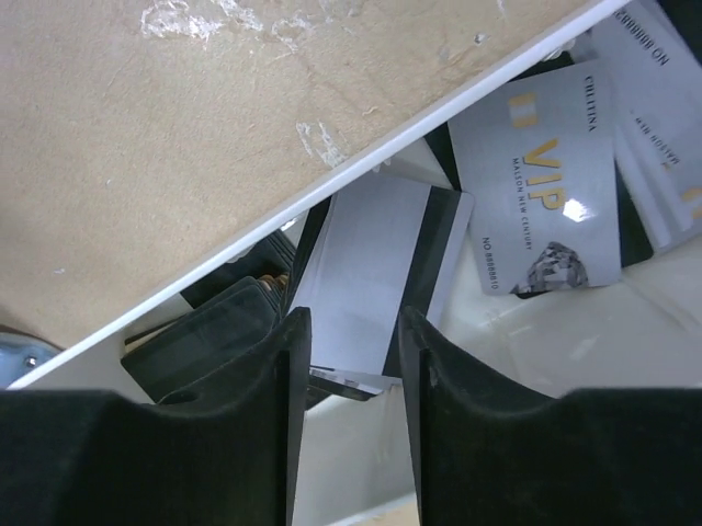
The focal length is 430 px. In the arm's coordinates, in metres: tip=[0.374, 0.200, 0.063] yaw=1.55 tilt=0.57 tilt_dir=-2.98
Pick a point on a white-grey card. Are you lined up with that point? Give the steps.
White-grey card: at (532, 145)
Where the gripper would land: (364, 282)
Gap right in the image ≈ 0.062 m
Gap up in the image ≈ 0.055 m
Image right, in the arm's axes = (cos(yaw), sin(yaw)) = (cos(1.55), sin(1.55)) = (0.021, 1.000)
Image up, in the arm's axes = (-sin(yaw), cos(yaw)) = (-1.000, 0.021)
Move = gap right × image right + gap up × image up = 0.062 × (0.021, 1.000) + 0.055 × (-1.000, 0.021) = (-0.054, 0.063) m
New position = tip + move = (0.374, 0.200) + (-0.054, 0.063) = (0.320, 0.263) m
Distance to move = √((-0.054)² + 0.063²) = 0.083 m
Lined up (within 0.02 m)? 0.083 ≥ 0.02, so no
